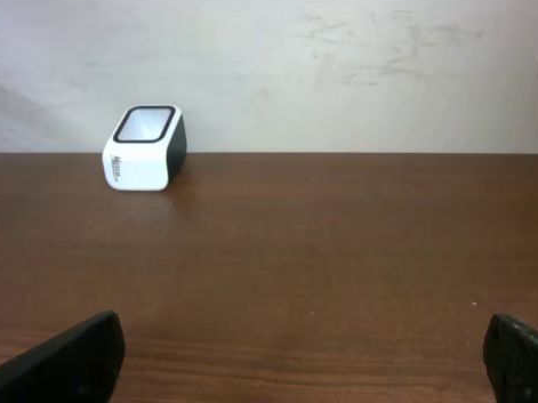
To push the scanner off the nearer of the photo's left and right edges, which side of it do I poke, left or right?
right
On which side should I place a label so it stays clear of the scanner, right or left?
right
